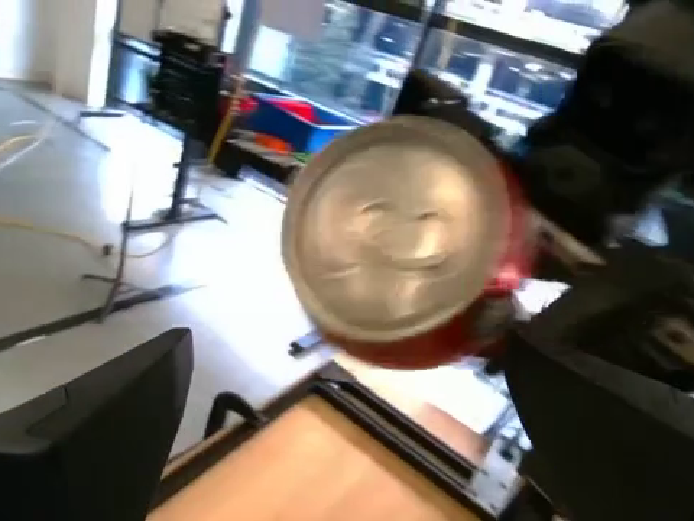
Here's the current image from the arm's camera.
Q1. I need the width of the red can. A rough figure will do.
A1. 6 centimeters

